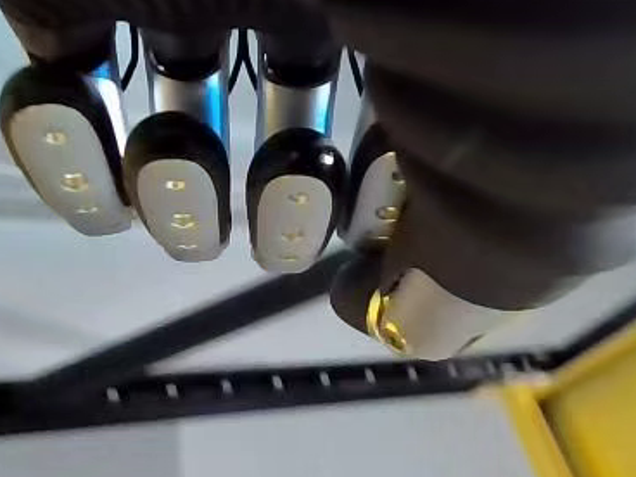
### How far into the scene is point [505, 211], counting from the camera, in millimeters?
The depth is 64 mm.

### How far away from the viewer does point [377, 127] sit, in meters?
Roughly 0.092 m from the viewpoint.

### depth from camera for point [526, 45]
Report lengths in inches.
1.8 in, roughly.

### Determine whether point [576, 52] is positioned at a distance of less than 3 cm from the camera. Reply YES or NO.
NO

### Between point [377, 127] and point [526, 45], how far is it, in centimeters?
roughly 4.7 cm

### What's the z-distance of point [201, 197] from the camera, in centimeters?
Somewhere near 12.9 cm.

